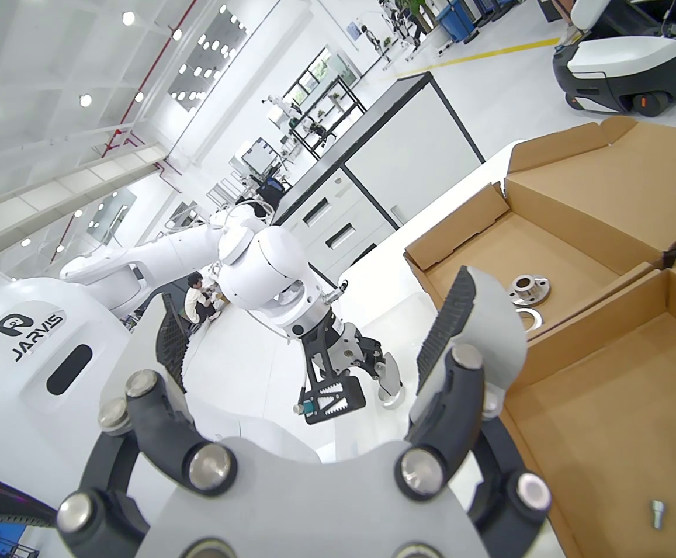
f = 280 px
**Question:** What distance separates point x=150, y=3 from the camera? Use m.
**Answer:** 3.78

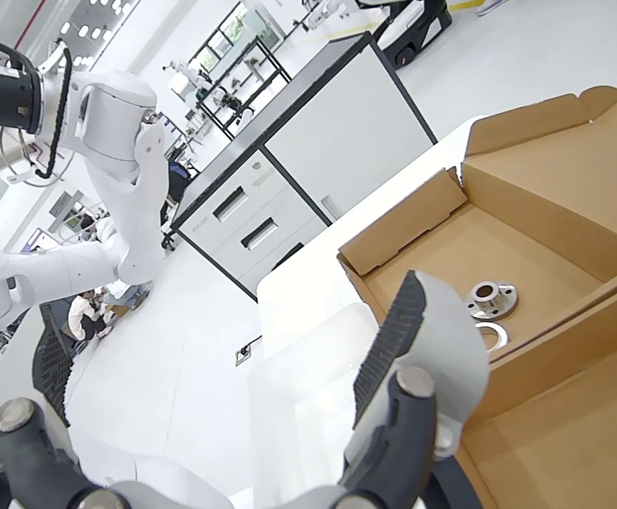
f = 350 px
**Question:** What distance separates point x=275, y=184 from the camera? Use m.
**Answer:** 1.00

